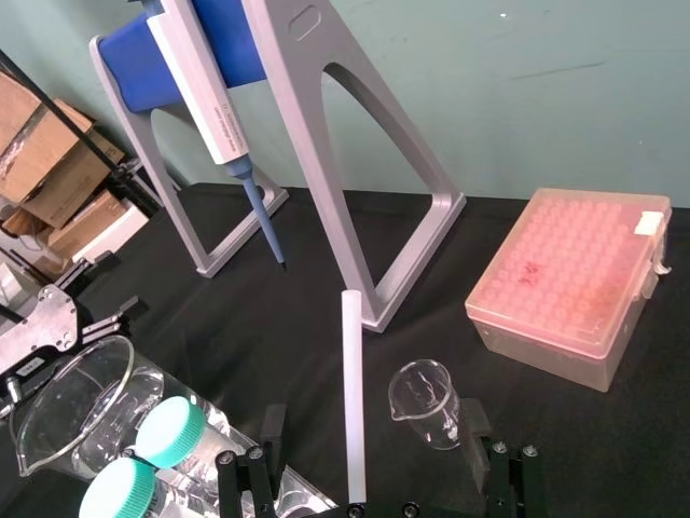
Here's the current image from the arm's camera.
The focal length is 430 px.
Depth ordering question: the upright stirring rod located at (354, 399) in front of the point at (650, 101) relative to the camera?
yep
I need the actual distance from the point at (273, 221) to the upright stirring rod located at (354, 399), not the on-screen one. Roughly is fine. Write numbers in words.
forty-five centimetres
Guess how far the point at (273, 221) is from the lens. Roughly is fine. Write numbers in words.
fifty-seven centimetres
At what distance from the camera does the point at (423, 177) appear? Roughly is fine. Write numbers in words.
thirty-nine centimetres
Which is nearer to the camera, would you say: the point at (405, 42) or the point at (270, 457)?
the point at (270, 457)
If I'm looking through this camera, how far away is the point at (620, 408)? Roughly is fine. Write numbers in words.
twenty-four centimetres
